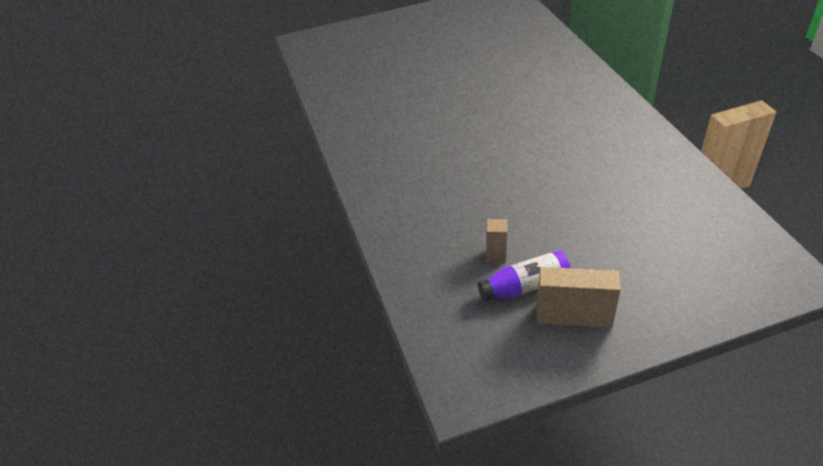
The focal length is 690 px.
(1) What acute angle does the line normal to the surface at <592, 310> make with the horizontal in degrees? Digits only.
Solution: 0
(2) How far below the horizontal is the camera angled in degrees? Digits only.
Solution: 45
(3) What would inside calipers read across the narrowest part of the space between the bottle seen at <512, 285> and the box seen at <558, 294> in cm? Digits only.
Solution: 1.5
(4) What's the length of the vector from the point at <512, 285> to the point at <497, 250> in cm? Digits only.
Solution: 7.9
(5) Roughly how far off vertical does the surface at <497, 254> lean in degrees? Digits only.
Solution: 0
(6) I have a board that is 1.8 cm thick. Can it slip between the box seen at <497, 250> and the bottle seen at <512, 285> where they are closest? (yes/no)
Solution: Yes.
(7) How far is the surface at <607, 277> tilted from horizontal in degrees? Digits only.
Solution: 0
